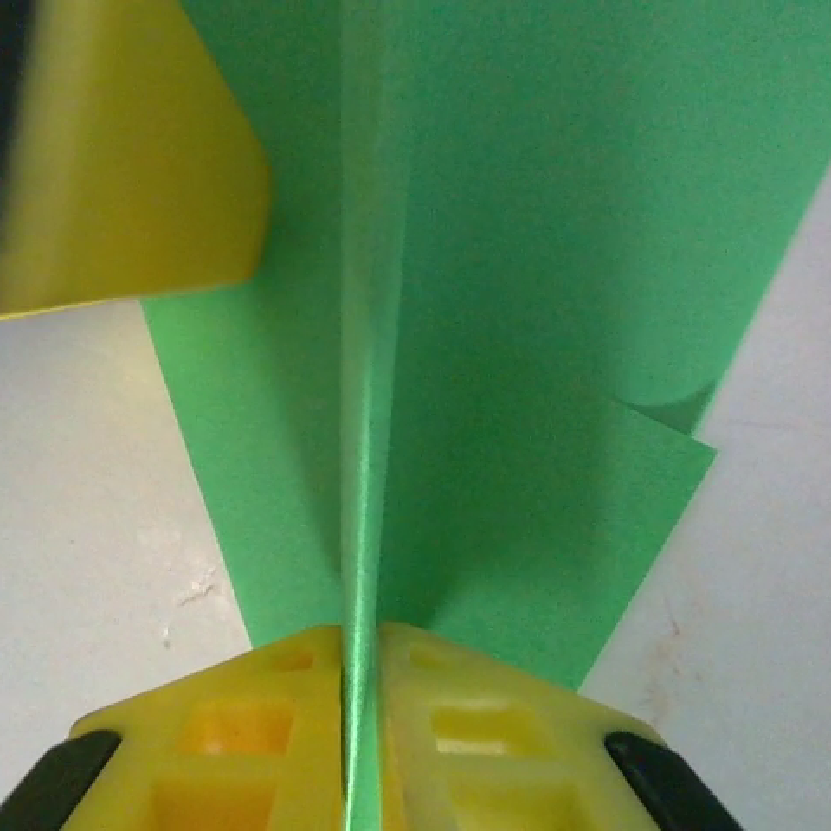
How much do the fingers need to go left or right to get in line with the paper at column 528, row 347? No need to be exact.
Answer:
right 1in
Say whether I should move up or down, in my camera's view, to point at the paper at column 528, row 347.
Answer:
up
